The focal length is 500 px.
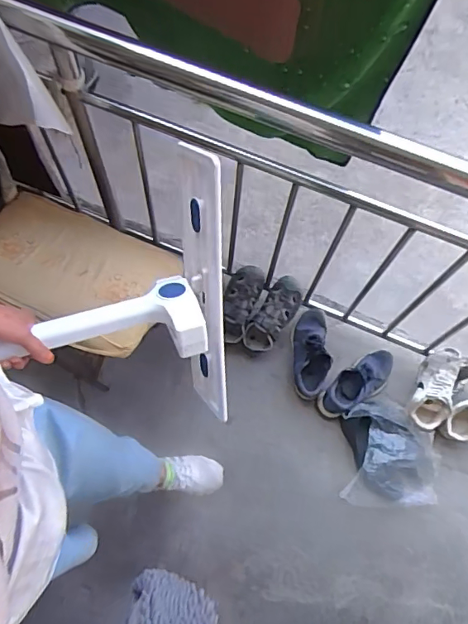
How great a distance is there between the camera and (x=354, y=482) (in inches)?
56.65

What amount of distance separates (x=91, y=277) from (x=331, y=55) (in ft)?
2.53

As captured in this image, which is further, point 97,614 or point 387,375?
point 387,375

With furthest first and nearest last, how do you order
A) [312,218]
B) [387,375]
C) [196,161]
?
[312,218]
[387,375]
[196,161]

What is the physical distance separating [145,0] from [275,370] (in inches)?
41.92

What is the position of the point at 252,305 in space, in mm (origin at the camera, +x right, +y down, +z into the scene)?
(56, -19, 1498)

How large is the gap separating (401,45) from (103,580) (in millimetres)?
1471

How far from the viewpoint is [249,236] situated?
2742 millimetres

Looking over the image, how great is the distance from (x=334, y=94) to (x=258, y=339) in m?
0.70

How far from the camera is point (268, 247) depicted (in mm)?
2685

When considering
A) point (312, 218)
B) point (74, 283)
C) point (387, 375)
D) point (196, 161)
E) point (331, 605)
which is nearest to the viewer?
point (196, 161)

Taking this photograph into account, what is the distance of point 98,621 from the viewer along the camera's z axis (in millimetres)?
1279

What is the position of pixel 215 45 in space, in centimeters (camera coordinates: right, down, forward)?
(-4.8, -69.1, 130.0)

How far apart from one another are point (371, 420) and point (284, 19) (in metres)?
1.08

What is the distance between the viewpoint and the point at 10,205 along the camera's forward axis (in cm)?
124.4

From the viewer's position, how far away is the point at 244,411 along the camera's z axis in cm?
153.8

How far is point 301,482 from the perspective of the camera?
1.47 metres

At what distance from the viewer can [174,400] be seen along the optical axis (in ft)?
5.06

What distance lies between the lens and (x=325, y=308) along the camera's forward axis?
1.53 metres

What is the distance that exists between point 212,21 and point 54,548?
132.0 centimetres

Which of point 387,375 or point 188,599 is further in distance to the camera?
point 387,375

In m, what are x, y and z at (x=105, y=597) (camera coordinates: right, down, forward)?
(-0.334, 0.739, 1.301)

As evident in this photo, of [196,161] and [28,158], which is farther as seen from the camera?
[28,158]
